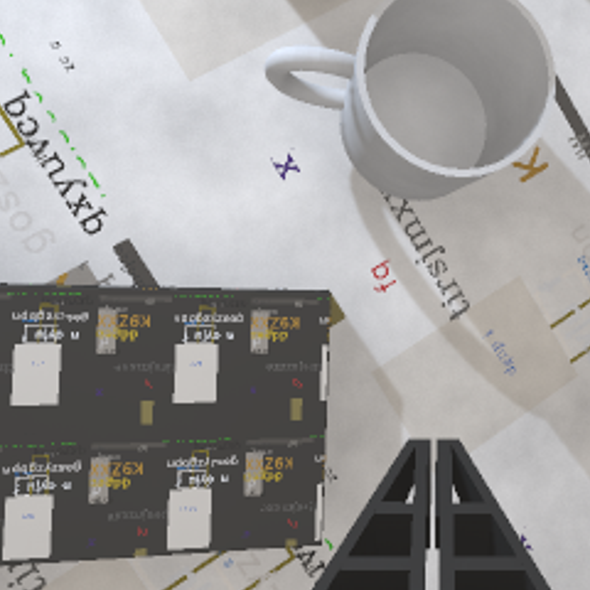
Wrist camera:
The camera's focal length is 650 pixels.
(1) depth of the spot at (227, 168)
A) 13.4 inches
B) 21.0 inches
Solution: A
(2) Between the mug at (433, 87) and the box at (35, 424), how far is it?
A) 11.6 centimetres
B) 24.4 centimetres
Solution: B
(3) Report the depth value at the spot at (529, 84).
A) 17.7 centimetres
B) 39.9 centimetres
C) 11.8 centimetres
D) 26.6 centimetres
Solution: D
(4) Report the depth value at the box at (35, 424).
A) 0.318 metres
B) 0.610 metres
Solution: A
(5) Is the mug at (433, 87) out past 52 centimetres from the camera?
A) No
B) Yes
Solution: A
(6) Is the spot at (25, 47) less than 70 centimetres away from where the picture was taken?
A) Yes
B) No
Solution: A
